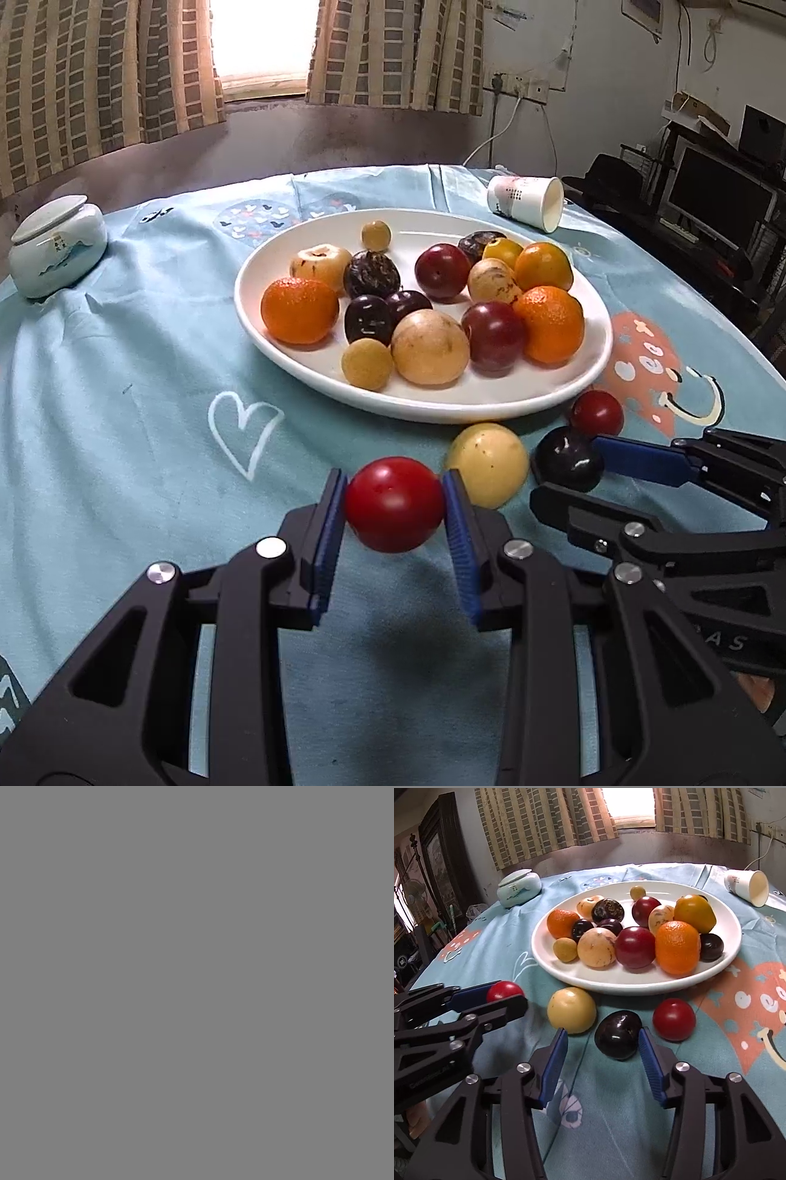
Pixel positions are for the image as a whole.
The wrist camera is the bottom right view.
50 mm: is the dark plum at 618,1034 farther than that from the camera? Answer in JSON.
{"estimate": true}

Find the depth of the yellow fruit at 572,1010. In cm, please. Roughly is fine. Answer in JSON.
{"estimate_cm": 13}

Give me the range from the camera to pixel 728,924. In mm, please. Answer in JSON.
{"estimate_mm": 163}

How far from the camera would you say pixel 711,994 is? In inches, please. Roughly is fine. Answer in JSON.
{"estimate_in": 5}

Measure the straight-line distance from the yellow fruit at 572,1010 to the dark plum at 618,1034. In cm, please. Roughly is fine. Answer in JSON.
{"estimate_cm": 4}

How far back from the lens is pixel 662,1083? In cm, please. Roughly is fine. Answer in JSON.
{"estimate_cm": 7}

